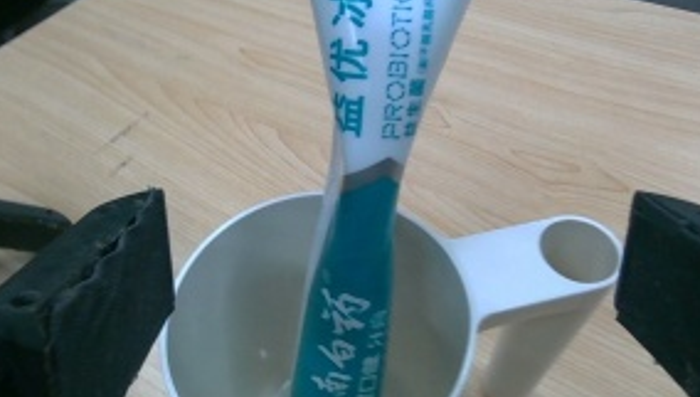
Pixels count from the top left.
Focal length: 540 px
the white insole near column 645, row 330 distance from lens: not in the image
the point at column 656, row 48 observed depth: 13.7in
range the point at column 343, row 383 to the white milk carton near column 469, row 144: no white milk carton visible
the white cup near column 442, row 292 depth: 5.7in
